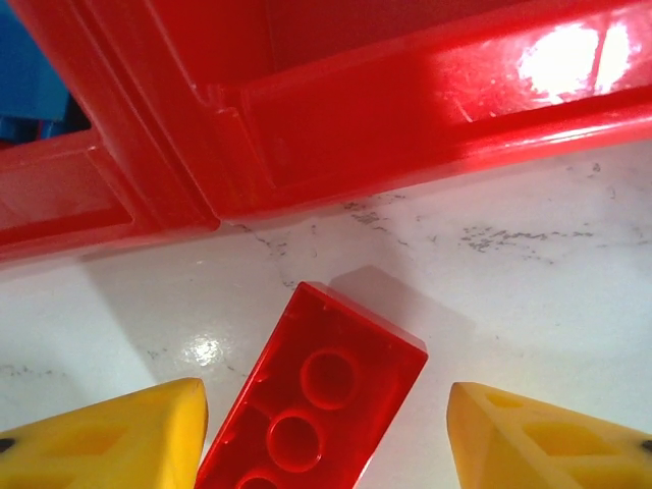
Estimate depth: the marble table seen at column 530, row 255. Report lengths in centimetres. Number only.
10.1
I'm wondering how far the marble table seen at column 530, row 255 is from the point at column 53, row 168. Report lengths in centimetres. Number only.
10.9
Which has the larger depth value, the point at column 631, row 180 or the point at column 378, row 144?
point at column 631, row 180
